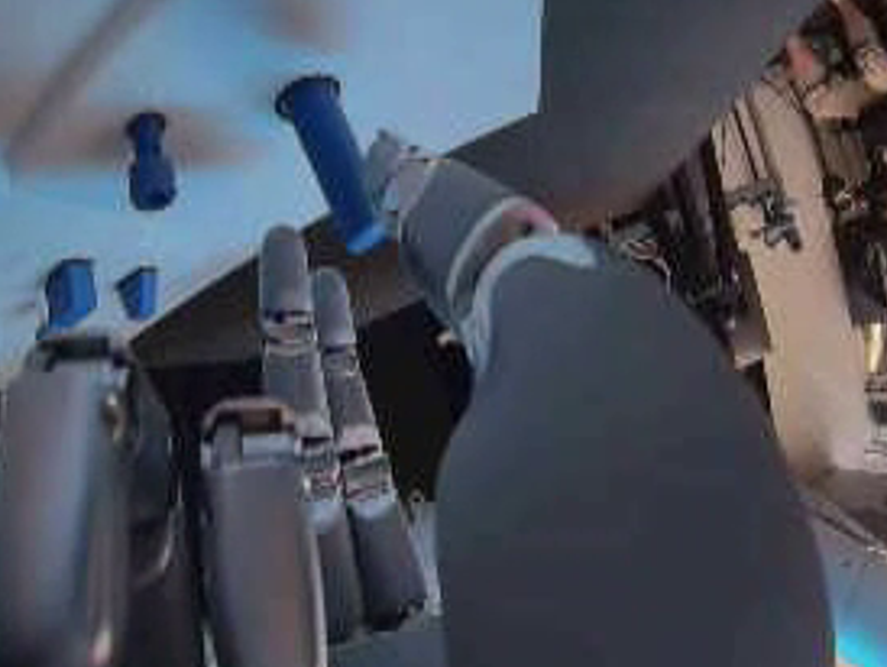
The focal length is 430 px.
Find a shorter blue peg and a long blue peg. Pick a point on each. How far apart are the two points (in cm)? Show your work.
Shorter blue peg: at (153, 157), depth ≈ 9.6 cm
Long blue peg: at (335, 157), depth ≈ 11.6 cm
Gap across the image ≈ 4.7 cm
Depth gap = 11.6 - 9.6 = 2.0 cm
Total distance = √(gap across the image² + depth gap²) = √(4.7² + 2.0²) = 5.1 cm
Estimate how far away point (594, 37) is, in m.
0.157
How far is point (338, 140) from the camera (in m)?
0.117
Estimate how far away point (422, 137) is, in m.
0.191
